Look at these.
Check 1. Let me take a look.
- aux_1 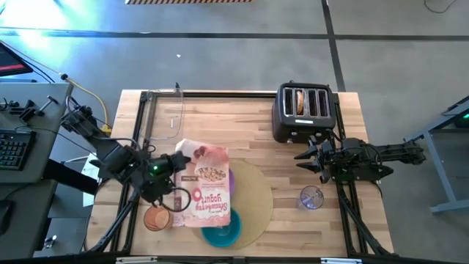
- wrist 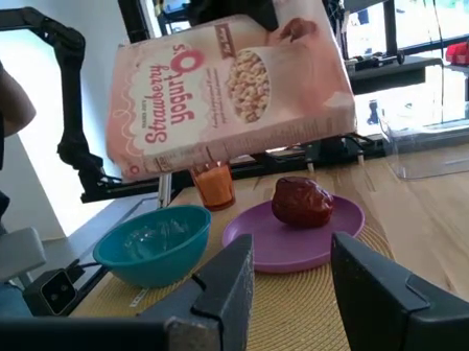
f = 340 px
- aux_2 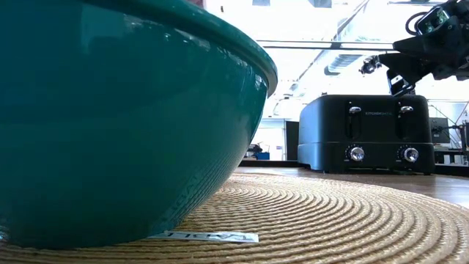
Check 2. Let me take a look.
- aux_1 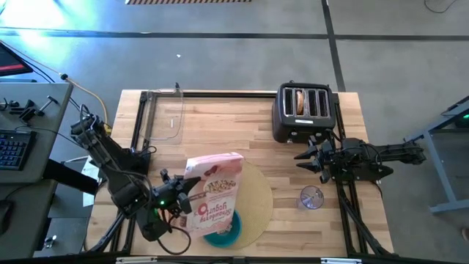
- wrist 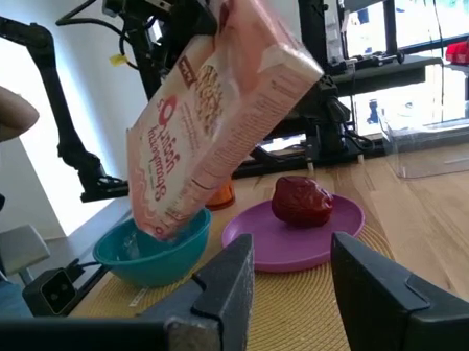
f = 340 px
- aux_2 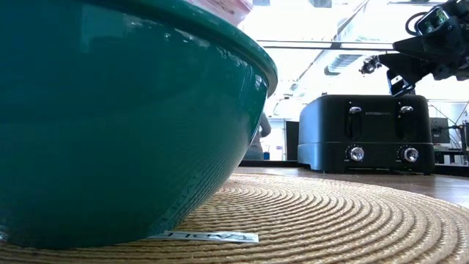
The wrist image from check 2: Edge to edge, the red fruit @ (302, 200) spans 8.3 cm.
